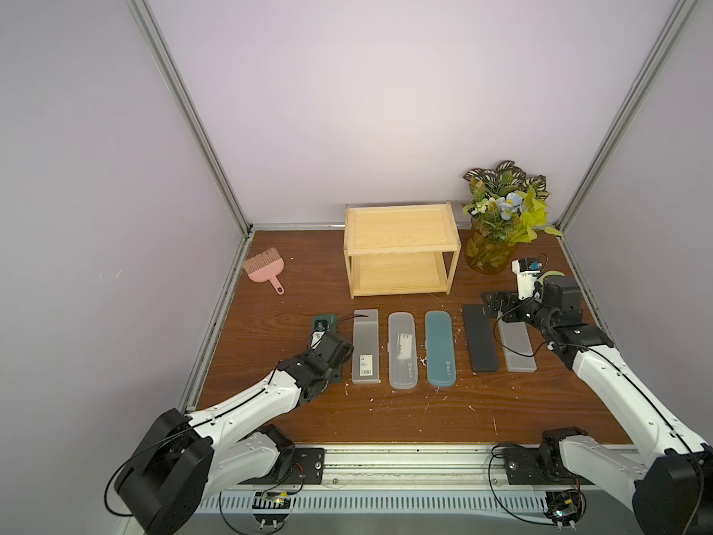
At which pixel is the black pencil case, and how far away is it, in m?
(481, 347), 0.924 m
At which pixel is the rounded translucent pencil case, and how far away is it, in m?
(402, 349), 0.908 m
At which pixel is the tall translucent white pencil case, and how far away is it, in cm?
(516, 340), 92.5 cm
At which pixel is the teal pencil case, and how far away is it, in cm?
(438, 324), 97.4 cm
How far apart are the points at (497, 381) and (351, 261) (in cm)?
56.5
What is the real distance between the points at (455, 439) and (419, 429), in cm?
8.6
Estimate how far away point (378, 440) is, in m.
0.784
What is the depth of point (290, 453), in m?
0.666
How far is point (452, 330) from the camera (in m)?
0.958
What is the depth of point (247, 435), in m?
0.516
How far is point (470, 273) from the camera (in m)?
1.108
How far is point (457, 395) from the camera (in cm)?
85.4
